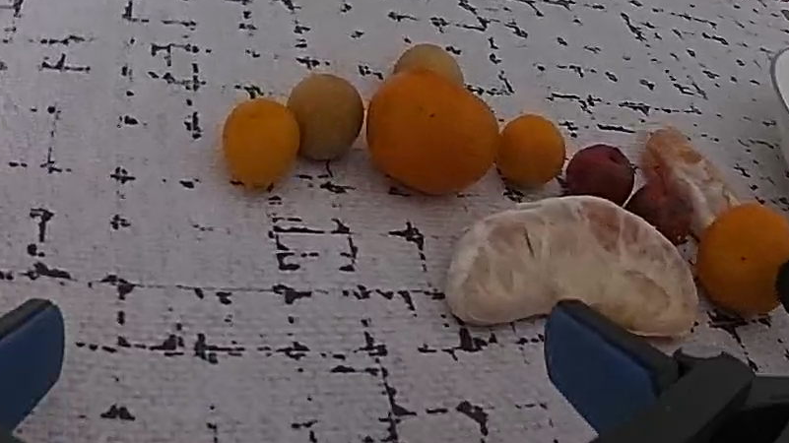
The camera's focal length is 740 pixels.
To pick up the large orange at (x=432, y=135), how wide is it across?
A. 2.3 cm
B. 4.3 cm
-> B.
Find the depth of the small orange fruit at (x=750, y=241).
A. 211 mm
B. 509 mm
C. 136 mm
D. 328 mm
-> A.
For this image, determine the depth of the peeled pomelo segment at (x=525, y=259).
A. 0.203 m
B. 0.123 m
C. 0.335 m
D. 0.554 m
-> A.
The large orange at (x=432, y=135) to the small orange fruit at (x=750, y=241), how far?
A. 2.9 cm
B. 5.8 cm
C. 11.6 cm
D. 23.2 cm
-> C.
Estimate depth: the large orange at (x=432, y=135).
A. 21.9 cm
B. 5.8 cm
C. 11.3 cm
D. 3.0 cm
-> A.
